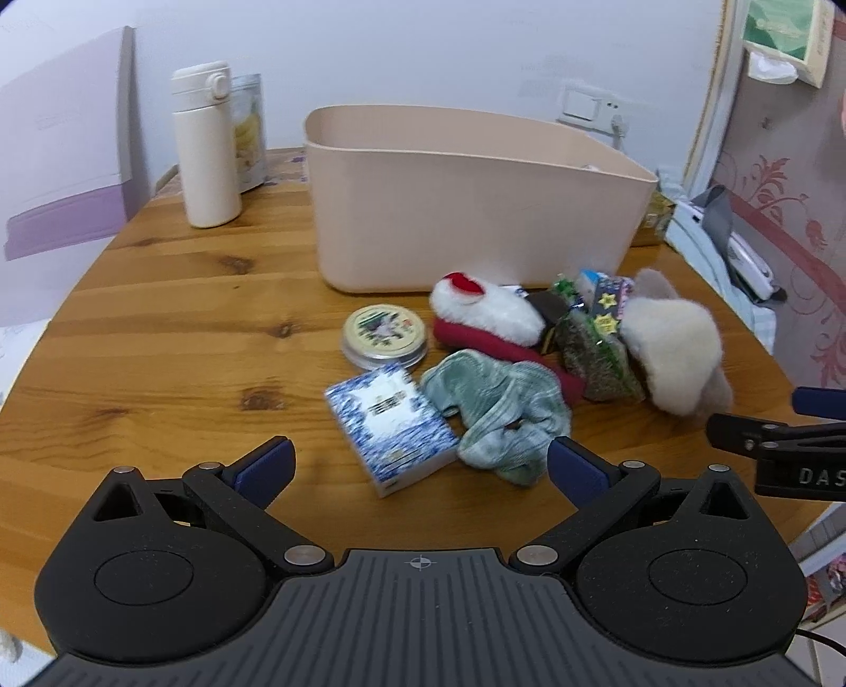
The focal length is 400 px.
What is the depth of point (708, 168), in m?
0.68
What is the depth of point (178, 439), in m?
0.19
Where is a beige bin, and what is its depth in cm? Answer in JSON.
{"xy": [421, 194], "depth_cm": 23.5}
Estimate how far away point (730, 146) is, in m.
0.60
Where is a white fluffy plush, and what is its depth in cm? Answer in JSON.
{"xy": [674, 337], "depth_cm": 23.0}
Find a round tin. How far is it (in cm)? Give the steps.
Location: (380, 335)
Endpoints: (342, 338), (425, 334)
Size in the image = sqrt((425 - 342)^2 + (338 - 334)^2) = 83 px
Actual size ≈ 5.1 cm
Distance from the camera = focal length * actual size / size in the image = 400 * 5.1 / 83 = 24.6 cm
